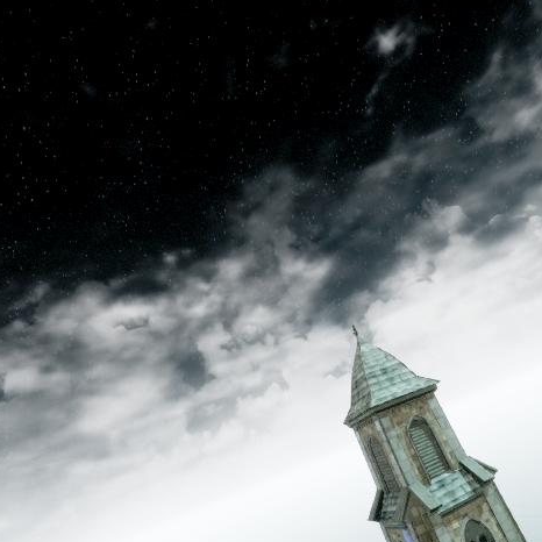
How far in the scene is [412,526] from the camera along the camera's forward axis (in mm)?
21909

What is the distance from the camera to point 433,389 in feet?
86.5

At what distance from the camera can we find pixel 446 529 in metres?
21.2

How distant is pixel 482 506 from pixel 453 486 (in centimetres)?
183

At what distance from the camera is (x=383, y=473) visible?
2596 cm

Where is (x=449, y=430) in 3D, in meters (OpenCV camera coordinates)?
(12.42, 11.79, 25.13)

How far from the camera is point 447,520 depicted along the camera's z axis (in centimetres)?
2157

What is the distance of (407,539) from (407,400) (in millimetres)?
7940

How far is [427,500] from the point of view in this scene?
21706 mm

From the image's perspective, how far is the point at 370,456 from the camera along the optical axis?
27249 mm

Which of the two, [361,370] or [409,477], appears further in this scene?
[361,370]

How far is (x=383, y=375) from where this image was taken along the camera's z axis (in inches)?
1076

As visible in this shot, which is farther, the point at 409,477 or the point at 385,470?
the point at 385,470

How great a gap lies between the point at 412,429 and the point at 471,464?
13.3 ft

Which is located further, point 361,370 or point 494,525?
point 361,370

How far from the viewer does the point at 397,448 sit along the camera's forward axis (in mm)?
24100

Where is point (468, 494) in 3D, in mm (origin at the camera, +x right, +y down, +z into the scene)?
(12127, 14322, 22270)

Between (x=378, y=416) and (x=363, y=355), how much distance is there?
16.2 feet

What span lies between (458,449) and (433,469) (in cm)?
242

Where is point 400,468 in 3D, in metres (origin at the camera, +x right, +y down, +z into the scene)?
(8.39, 13.26, 23.50)

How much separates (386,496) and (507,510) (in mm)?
7443
